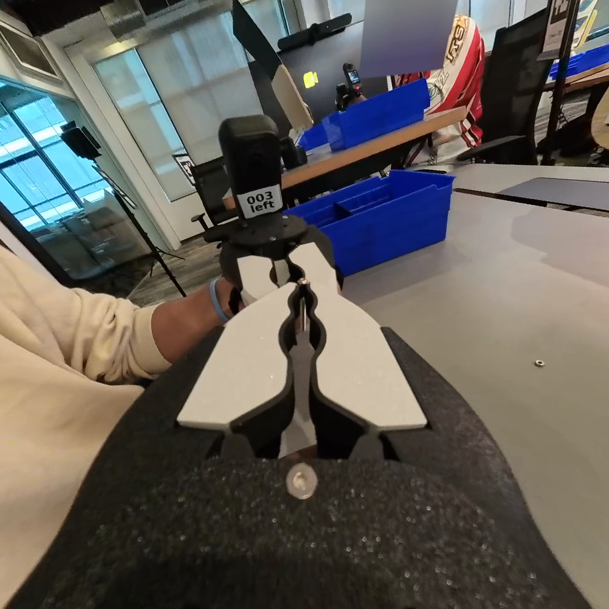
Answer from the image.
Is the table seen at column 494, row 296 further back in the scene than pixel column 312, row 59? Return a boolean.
False
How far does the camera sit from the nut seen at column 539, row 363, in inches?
Its depth is about 8.8 in.
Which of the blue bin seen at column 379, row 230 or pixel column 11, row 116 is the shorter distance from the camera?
The blue bin seen at column 379, row 230 is closer.
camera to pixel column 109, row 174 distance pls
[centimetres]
The camera is 402.1 cm from pixel column 109, row 174.
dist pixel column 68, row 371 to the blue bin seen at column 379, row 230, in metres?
I'd say 0.484 m.
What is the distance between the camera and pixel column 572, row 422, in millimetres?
182 mm.
